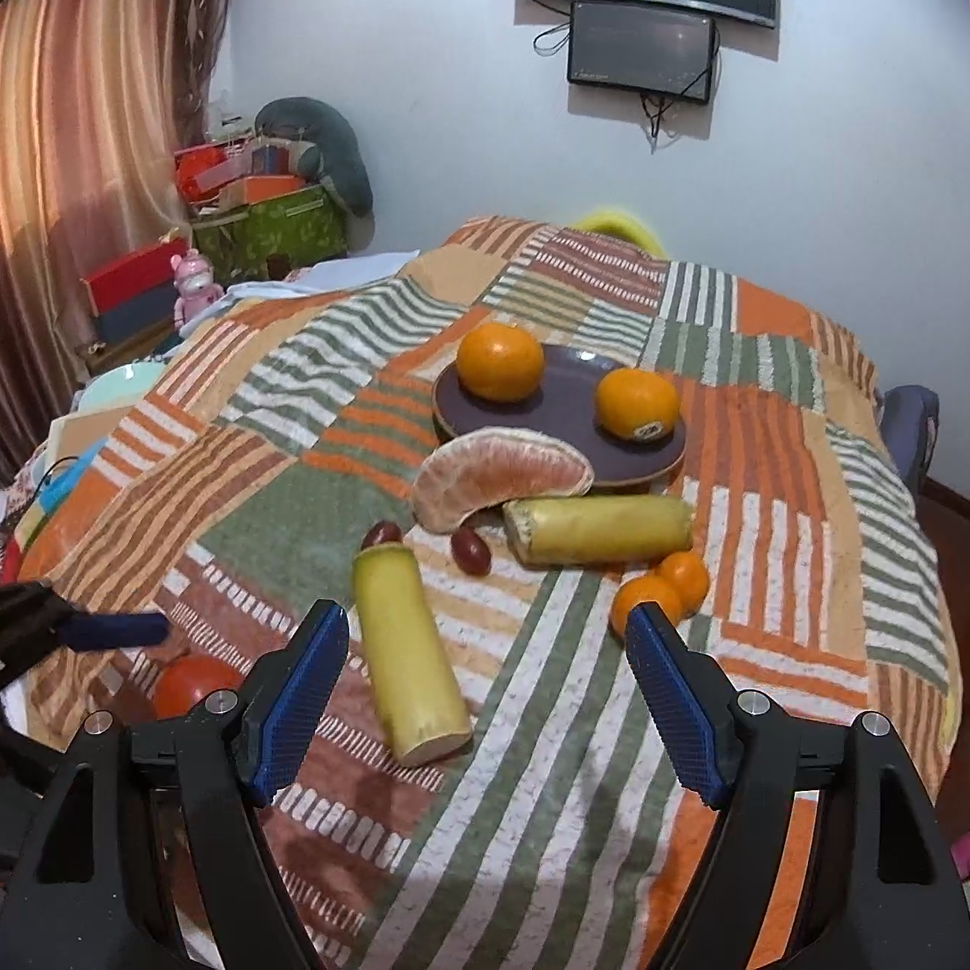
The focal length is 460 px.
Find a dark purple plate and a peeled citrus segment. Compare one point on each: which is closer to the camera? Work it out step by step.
Dark purple plate: pixel (557, 409), depth ≈ 35.6 cm
Peeled citrus segment: pixel (491, 466), depth ≈ 25.6 cm
Compare the depths: 25.6 < 35.6
Closer: peeled citrus segment
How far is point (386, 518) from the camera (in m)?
0.272
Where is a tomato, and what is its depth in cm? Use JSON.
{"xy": [192, 675], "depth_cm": 15.1}
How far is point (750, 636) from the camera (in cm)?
22.5
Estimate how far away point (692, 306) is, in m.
0.531
